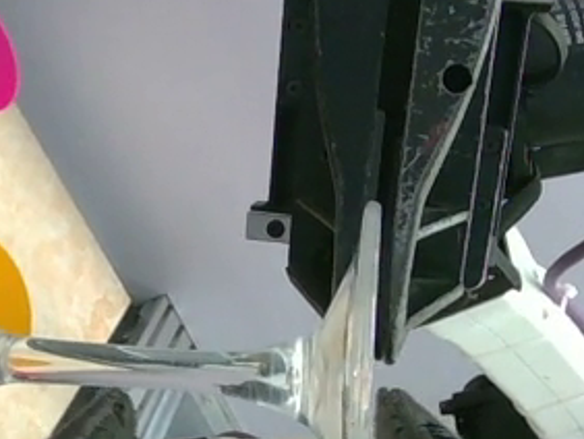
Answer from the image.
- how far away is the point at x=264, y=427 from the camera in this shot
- 995 mm.
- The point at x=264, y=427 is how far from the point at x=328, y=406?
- 881 mm.
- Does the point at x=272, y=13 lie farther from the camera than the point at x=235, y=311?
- No.
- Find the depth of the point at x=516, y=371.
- 459 mm.
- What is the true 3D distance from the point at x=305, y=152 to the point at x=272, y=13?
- 544 mm.
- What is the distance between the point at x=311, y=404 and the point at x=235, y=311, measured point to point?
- 794 mm.
